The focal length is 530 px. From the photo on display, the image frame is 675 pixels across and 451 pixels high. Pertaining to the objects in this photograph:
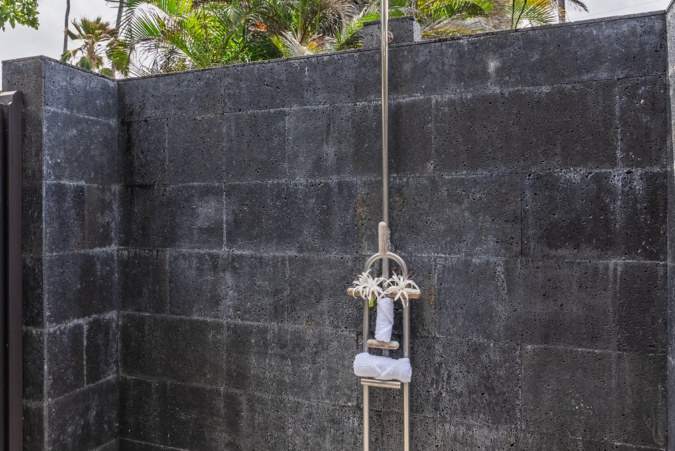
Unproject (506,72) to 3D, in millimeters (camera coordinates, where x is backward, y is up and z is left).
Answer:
(-2058, 588, -644)

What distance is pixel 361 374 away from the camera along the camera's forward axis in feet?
6.75

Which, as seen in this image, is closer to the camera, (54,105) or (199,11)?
(54,105)

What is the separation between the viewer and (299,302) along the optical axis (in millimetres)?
2346

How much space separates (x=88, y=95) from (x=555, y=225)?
7.02 ft

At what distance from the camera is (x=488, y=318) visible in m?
2.10

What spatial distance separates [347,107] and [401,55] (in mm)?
305

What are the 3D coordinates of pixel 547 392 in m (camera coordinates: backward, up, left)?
(-2.04, -0.62, -0.78)

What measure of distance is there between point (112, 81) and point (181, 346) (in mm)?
1377

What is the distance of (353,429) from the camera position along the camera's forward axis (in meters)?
2.29

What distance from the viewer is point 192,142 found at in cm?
249

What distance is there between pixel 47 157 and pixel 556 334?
7.25 feet

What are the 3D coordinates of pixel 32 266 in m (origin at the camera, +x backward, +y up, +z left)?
(-2.25, -0.18, 1.34)

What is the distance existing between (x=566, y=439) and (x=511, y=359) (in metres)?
0.33

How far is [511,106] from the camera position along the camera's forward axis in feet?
6.73

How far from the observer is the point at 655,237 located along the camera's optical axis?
1921mm

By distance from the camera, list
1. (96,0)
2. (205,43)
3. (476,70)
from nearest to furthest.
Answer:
(476,70)
(205,43)
(96,0)

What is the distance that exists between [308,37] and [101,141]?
131 inches

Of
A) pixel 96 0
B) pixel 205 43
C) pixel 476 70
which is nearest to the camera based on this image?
pixel 476 70

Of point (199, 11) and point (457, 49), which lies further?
point (199, 11)

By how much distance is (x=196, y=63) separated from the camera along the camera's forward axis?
551 centimetres

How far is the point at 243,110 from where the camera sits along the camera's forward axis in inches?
94.7
